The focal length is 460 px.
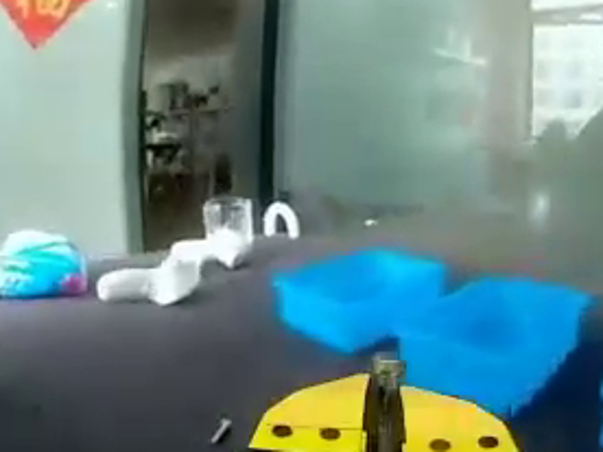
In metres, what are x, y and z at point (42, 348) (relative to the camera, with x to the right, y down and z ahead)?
(-0.271, 0.131, 0.414)

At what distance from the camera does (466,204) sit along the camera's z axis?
2.159ft

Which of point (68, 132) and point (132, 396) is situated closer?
point (132, 396)

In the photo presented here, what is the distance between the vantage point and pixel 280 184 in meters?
0.988

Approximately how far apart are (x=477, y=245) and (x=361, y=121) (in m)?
0.300

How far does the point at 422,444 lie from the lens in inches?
3.20

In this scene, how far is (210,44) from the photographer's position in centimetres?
138.8

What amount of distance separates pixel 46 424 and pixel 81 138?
1.524 meters

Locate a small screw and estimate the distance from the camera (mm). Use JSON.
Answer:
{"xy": [385, 374], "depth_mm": 116}

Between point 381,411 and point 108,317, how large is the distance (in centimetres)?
47.1

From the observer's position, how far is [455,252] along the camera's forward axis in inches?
27.08

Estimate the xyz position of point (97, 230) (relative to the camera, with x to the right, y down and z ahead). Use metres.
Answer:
(-0.804, 0.038, 1.691)

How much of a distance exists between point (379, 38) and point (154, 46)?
1.189m

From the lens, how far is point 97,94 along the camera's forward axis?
1.595m

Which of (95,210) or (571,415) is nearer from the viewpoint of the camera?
(571,415)

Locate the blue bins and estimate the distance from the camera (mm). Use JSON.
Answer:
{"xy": [492, 337], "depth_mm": 430}

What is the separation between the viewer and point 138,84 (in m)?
1.671

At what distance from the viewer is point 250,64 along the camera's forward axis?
3.085 feet

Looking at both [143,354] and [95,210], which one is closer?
[143,354]
